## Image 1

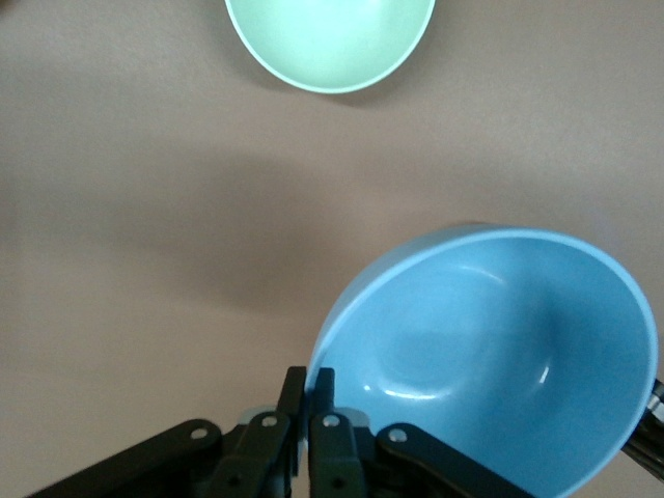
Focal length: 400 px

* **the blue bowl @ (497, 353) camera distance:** 19.5 centimeters
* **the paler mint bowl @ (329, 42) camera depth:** 29.8 centimeters
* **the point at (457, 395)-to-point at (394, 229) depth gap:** 15.9 centimeters
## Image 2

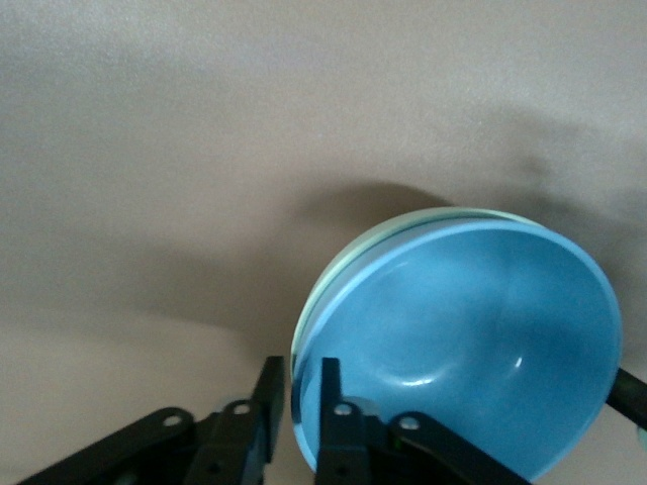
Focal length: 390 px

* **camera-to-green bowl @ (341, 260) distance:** 15.7 centimeters
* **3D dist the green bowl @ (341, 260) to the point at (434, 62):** 9.9 centimeters
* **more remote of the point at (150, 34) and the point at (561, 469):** the point at (561, 469)
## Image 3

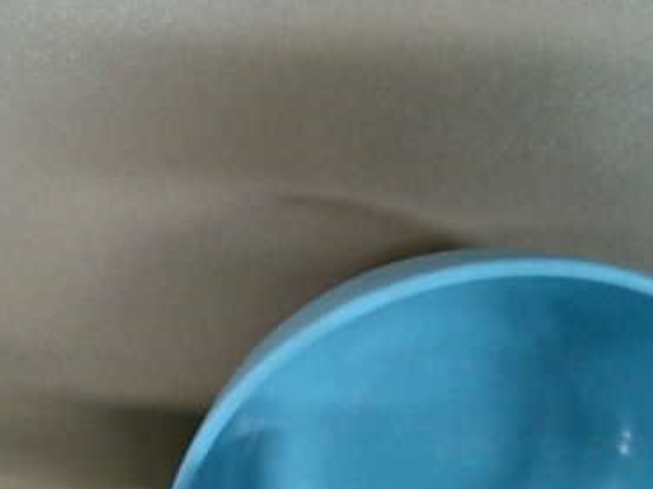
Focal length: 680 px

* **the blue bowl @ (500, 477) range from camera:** 18.8 centimeters
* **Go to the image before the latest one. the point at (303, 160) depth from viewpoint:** 18.5 centimeters
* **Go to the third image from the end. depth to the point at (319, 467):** 9.1 centimeters
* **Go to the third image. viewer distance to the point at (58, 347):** 17.3 centimeters
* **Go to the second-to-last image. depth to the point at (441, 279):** 19.6 centimeters
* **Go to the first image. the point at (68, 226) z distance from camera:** 34.7 centimeters
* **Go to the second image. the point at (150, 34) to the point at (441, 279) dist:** 17.3 centimeters
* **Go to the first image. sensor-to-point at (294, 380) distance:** 14.8 centimeters
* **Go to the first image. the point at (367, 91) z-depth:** 32.1 centimeters
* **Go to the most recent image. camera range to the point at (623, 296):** 14.8 centimeters
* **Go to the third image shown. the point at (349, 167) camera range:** 16.8 centimeters
